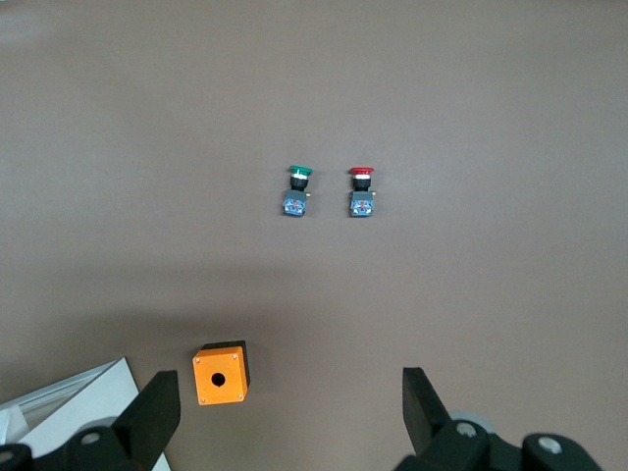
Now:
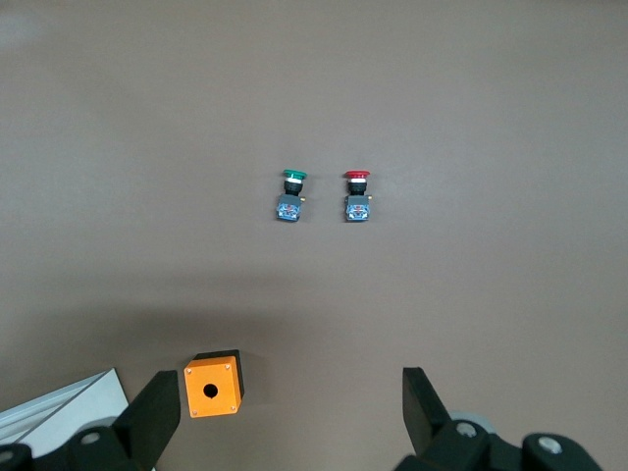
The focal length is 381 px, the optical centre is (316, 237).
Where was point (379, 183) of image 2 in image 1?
[383, 180]
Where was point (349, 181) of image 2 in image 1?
[354, 177]
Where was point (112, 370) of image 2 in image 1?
[123, 359]
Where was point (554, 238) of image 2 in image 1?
[554, 235]
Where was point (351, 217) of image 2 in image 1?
[355, 212]
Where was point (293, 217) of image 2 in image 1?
[299, 212]
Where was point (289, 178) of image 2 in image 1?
[295, 173]
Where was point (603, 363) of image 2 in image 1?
[600, 356]
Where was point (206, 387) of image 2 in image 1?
[214, 375]
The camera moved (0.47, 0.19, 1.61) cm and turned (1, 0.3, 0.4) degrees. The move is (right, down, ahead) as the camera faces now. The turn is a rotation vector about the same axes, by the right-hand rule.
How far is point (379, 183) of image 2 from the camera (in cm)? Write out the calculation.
Same point in image 1: (383, 180)
Lens distortion: small
Corrected for the turn = (383, 180) rotated by (-1, -0.3, -0.4) degrees = (380, 186)
Shift in y = 186 − 183 = 3 px, too small to triangulate
Estimated depth ≈ 61.6 cm
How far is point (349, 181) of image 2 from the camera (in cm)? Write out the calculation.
Same point in image 1: (354, 177)
Lens distortion: small
Corrected for the turn = (354, 177) rotated by (-1, -0.3, -0.4) degrees = (351, 184)
Shift in y = 184 − 181 = 3 px, too small to triangulate
Estimated depth ≈ 59.3 cm
